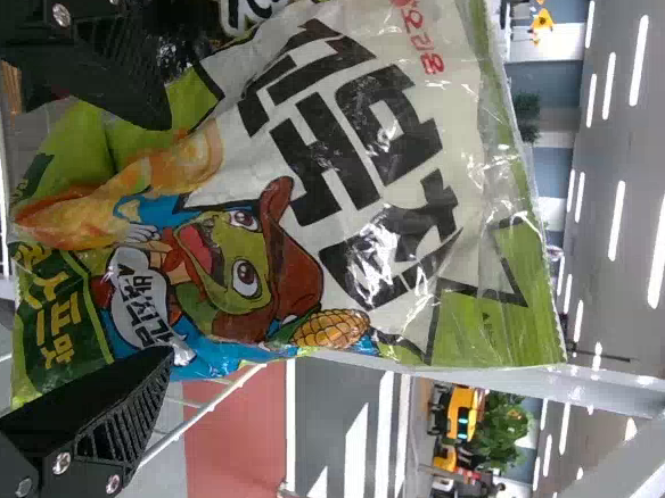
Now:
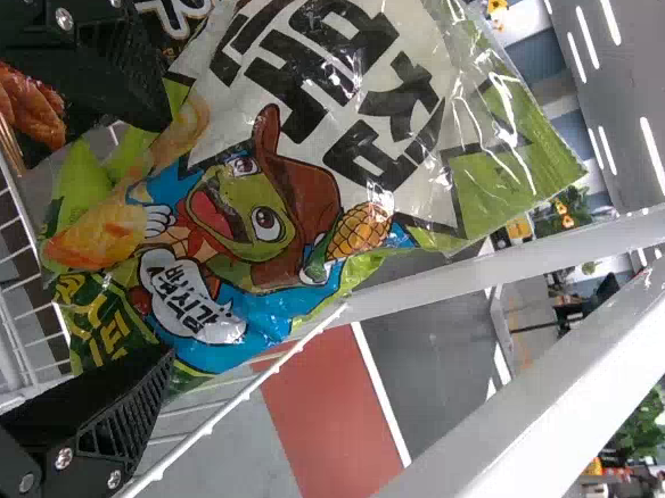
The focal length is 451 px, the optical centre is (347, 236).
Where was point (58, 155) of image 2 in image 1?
[60, 104]
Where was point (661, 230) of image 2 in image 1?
[599, 396]
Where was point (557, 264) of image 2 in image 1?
[500, 385]
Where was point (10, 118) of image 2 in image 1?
hidden
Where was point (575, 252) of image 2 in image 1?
[520, 383]
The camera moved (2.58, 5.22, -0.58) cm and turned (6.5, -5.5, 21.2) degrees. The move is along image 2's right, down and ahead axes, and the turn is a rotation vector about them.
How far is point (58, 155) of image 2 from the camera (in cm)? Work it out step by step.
Same point in image 1: (60, 104)
Lens distortion: small
Without the rotation = (60, 104) rotated by (-6.5, 5.5, -21.2) degrees = (103, 259)
Parallax in y = 259 − 155 = 104 px
Pixels from centre = 259 − 236 = 23 px
Depth = (focal length × move down − pixels from centre × move ahead) ÷ parallax = (451 × 5.22 − 23 × (-0.58)) ÷ 104 = (2354.22 − (-13.34)) ÷ 104 = 2367.56 ÷ 104 = 22.8 cm
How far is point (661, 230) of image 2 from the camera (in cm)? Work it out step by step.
Same point in image 1: (599, 396)
Lens distortion: small
Without the rotation = (599, 396) rotated by (-6.5, 5.5, -21.2) degrees = (726, 344)
Parallax in y = 344 − 230 = 114 px
Pixels from centre = 344 − 236 = 108 px
Depth = (focal length × move down − pixels from centre × move ahead) ÷ parallax = (451 × 5.22 − 108 × (-0.58)) ÷ 114 = (2354.22 − (-62.64)) ÷ 114 = 2416.86 ÷ 114 = 21.2 cm
